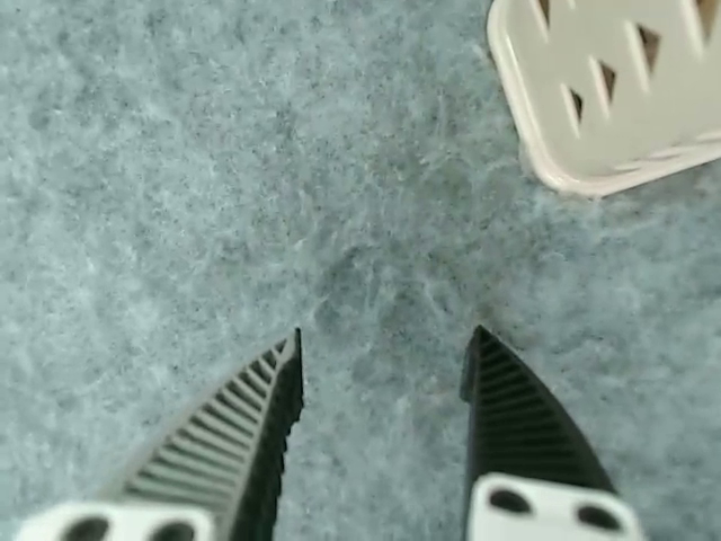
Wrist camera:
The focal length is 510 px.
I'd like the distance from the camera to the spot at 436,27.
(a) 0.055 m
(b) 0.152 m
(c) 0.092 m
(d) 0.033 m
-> b
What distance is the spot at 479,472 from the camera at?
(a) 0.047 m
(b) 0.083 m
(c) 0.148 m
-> b
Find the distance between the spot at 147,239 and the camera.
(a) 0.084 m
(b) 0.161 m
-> b
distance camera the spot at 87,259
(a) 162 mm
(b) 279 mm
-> a
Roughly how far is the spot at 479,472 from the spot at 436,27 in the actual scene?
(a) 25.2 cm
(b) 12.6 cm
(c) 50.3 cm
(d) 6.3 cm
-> b
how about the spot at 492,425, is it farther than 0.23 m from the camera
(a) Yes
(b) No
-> b
